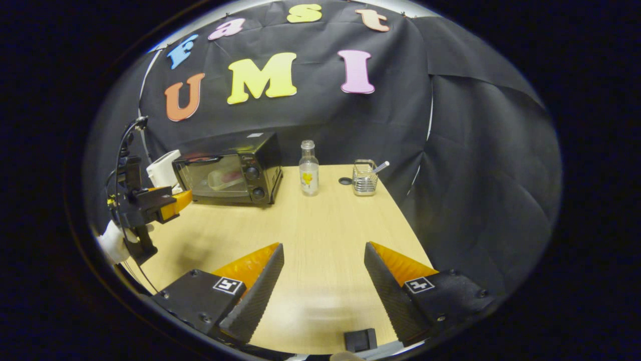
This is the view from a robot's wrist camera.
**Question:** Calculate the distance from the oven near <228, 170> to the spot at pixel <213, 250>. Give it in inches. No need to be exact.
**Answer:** Approximately 10 inches.

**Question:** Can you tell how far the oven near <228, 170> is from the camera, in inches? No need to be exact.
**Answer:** Approximately 16 inches.

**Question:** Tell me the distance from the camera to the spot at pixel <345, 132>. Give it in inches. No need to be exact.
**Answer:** Approximately 29 inches.

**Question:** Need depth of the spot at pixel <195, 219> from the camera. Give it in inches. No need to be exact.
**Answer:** Approximately 16 inches.

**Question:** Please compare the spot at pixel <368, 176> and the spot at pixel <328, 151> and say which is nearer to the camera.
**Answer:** The spot at pixel <368, 176>.

